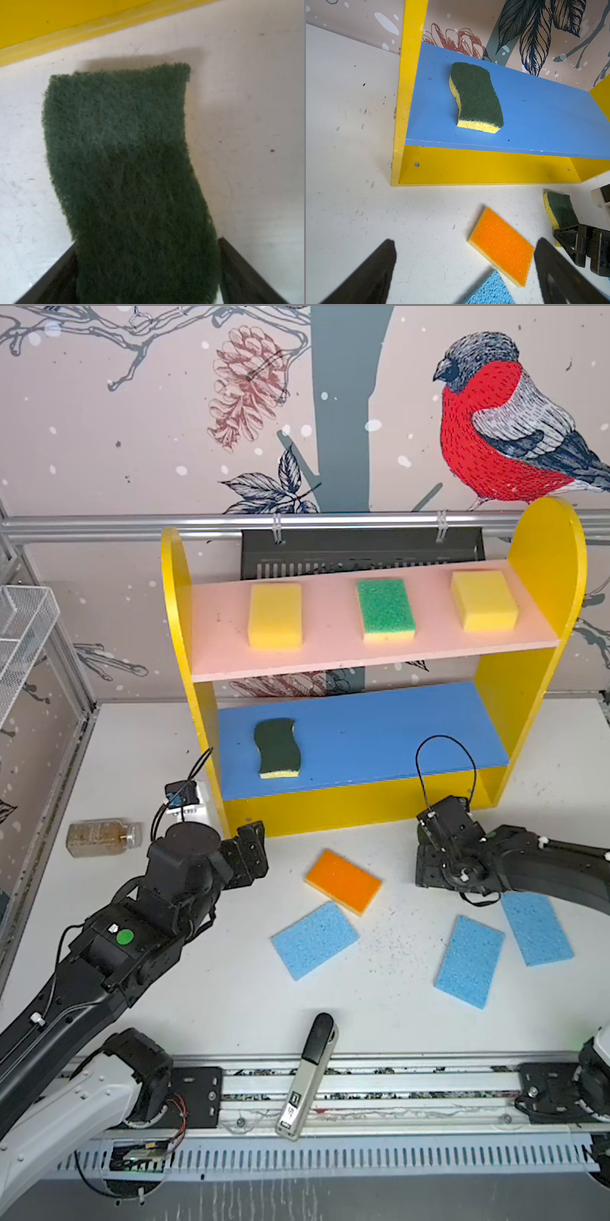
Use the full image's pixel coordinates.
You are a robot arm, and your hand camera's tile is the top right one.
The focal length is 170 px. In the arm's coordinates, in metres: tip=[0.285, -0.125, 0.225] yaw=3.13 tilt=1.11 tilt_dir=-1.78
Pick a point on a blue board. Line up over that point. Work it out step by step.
Blue board: pixel (550, 118)
Where the gripper would land: (409, 266)
Gap right in the picture ≈ 0.214 m
Gap up in the picture ≈ 0.224 m
Picture right, in the arm's axes = (cos(yaw), sin(yaw)) = (cos(3.13), sin(3.13)) = (-1.000, 0.012)
Picture up, in the arm's axes = (-sin(yaw), cos(yaw)) = (-0.012, -1.000)
Move = gap right · picture right + gap up · picture up = 0.214 · (-1.000, 0.012) + 0.224 · (-0.012, -1.000) = (-0.217, -0.221) m
Goal = tip + move = (0.285, -0.125) + (-0.217, -0.221) = (0.068, -0.346) m
Length of the move = √((-0.217)² + (-0.221)²) = 0.310 m
Lined up to begin with (within 0.02 m)? 0.310 ≥ 0.02, so no
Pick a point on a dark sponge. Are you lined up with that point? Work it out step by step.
Dark sponge: pixel (560, 210)
Where the gripper would land: (409, 266)
Gap right in the picture ≈ 0.318 m
Gap up in the picture ≈ 0.101 m
Picture right, in the arm's axes = (cos(yaw), sin(yaw)) = (cos(3.13), sin(3.13)) = (-1.000, 0.012)
Picture up, in the arm's axes = (-sin(yaw), cos(yaw)) = (-0.012, -1.000)
Move = gap right · picture right + gap up · picture up = 0.318 · (-1.000, 0.012) + 0.101 · (-0.012, -1.000) = (-0.319, -0.097) m
Goal = tip + move = (0.285, -0.125) + (-0.319, -0.097) = (-0.034, -0.222) m
Length of the move = √((-0.319)² + (-0.097)²) = 0.333 m
Lined up (within 0.02 m)? 0.333 ≥ 0.02, so no
